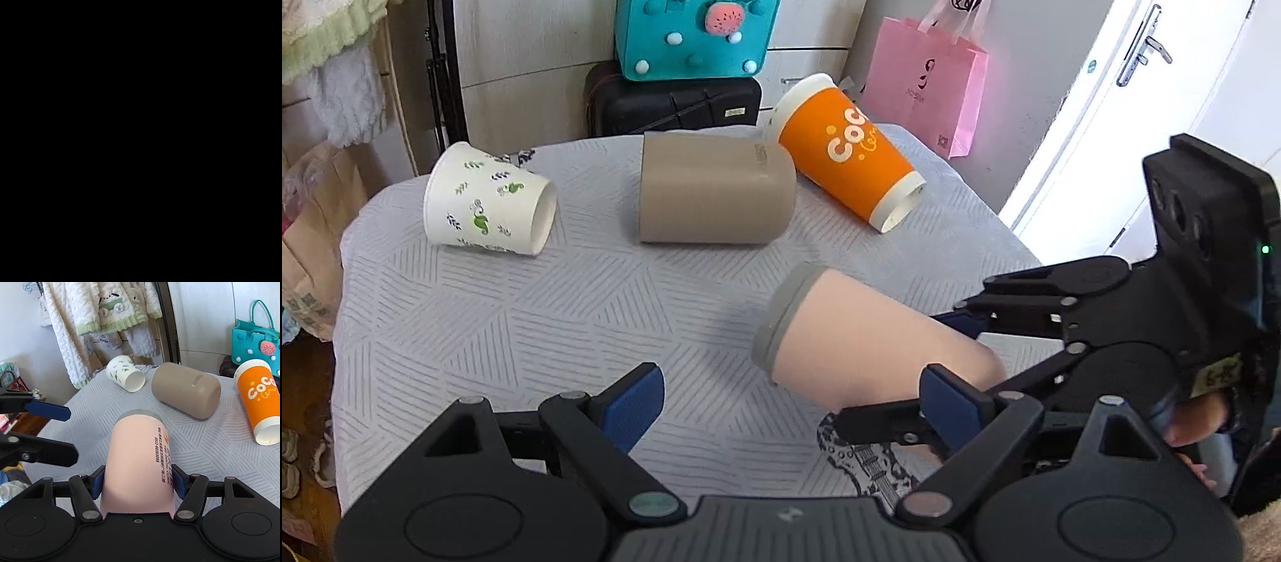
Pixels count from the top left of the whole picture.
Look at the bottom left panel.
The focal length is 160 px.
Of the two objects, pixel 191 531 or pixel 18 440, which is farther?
pixel 18 440

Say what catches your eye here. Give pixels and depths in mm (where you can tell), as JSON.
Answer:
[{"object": "grey line-patterned tabletop", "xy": [211, 450], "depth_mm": 217}, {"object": "grey rim band", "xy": [140, 412]}]

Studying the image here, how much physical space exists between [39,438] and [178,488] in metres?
0.103

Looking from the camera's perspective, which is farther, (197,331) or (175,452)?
(197,331)

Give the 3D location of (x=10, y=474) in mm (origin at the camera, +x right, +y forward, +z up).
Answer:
(-614, 539, -238)

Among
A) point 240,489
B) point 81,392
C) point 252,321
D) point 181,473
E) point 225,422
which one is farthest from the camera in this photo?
point 252,321

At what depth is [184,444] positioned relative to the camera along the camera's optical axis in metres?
0.237

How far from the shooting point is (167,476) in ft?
0.365

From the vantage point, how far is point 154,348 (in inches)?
41.00

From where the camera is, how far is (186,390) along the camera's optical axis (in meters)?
0.231

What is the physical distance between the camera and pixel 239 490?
0.070 metres

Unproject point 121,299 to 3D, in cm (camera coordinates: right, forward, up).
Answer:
(-8.0, 56.1, 55.2)

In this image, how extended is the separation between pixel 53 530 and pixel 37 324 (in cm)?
151.2

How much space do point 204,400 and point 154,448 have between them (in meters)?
0.138

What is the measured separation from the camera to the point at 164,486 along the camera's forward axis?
0.339 feet

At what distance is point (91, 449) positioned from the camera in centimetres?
26.7

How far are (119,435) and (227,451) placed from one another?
167 millimetres

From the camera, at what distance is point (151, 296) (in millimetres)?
688
